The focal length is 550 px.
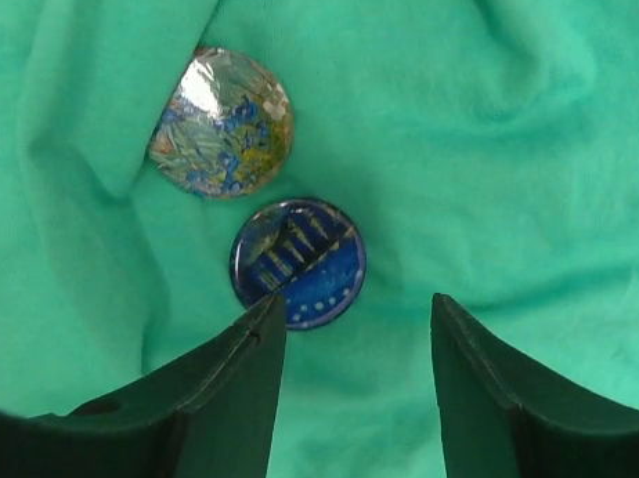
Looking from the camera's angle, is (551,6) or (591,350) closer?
(551,6)

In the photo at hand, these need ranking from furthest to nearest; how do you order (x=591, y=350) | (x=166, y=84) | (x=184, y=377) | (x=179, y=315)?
(x=591, y=350) > (x=179, y=315) > (x=166, y=84) > (x=184, y=377)

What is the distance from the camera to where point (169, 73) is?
153 mm

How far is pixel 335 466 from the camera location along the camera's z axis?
20.2 centimetres

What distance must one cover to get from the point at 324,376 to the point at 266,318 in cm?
7.4

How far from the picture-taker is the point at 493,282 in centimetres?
19.0

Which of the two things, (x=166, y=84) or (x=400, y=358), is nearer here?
(x=166, y=84)

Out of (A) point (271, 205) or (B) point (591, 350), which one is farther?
(B) point (591, 350)

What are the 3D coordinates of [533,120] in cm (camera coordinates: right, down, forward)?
(7.1, -4.0, 17.6)

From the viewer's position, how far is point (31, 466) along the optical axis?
4.4cm

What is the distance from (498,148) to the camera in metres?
0.176

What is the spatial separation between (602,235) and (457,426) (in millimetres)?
115

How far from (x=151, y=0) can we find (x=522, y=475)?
0.142 meters

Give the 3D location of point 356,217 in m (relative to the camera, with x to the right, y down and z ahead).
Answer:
(0.012, -0.007, 0.177)

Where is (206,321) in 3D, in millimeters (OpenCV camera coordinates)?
(-37, 27, 181)

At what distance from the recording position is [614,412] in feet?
0.228

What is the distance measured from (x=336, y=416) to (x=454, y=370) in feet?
0.321

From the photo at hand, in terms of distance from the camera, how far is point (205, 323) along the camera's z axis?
18.2 centimetres

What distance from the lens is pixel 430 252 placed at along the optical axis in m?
0.183

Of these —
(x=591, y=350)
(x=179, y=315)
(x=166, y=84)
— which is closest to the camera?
(x=166, y=84)

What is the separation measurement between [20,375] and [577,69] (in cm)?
20.3

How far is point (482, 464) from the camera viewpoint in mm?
84

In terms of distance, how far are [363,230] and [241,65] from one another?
2.49 inches
